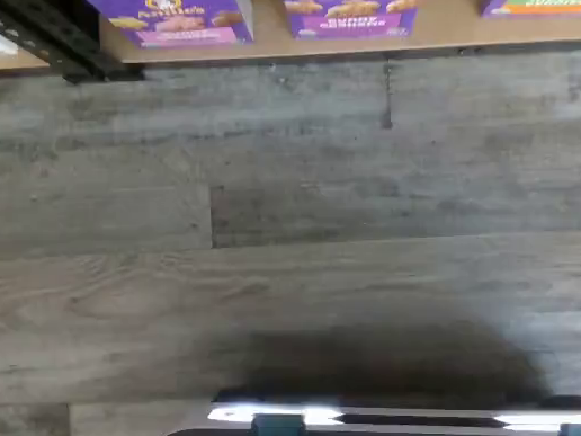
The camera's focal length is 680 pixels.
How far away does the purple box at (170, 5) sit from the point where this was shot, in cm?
From where the picture was taken, the purple box at (170, 5) is about 66.9 centimetres away.

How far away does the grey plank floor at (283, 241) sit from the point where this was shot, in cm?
From where the picture was taken, the grey plank floor at (283, 241) is about 88.0 centimetres away.

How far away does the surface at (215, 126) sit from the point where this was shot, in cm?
From where the picture was taken, the surface at (215, 126) is about 89.7 centimetres away.

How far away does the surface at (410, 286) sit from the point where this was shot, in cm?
From where the picture was taken, the surface at (410, 286) is about 86.1 centimetres away.

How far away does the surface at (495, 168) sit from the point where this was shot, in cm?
From where the picture was taken, the surface at (495, 168) is about 86.2 centimetres away.

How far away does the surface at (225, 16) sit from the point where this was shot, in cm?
From where the picture was taken, the surface at (225, 16) is about 70.9 centimetres away.

